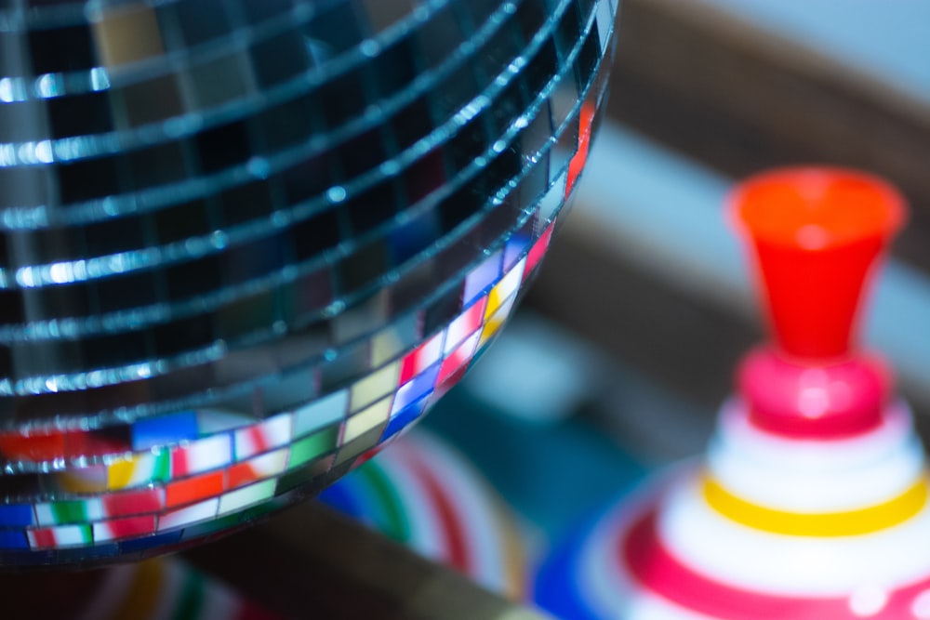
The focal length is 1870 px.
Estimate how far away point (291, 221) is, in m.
0.28
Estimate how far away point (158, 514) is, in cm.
29.4
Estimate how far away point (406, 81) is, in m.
0.28
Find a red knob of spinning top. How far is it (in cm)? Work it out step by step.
Position in the image: (814, 297)
Endpoints: (812, 437), (817, 167)
Apparent size = sqrt((817 - 812)**2 + (437 - 167)**2) = 270 px
True size ~ 6.0 cm
Depth = focal length * true size / apparent size = 1870 * 6.0 / 270 = 41.6 cm
